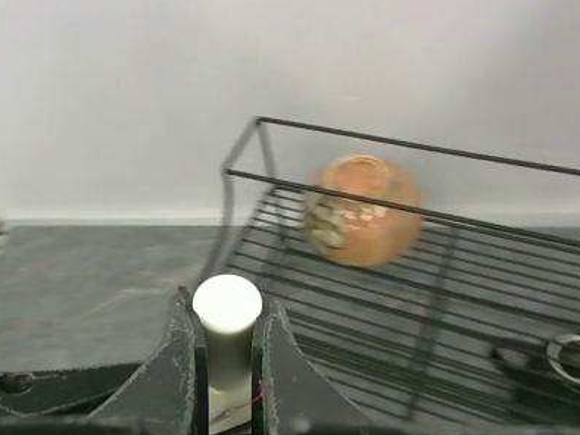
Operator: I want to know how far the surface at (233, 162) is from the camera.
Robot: ~78.2cm
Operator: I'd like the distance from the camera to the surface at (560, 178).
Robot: ~75.6cm
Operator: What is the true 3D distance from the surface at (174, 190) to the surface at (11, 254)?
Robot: ~28.7cm
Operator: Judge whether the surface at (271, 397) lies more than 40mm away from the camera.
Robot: yes
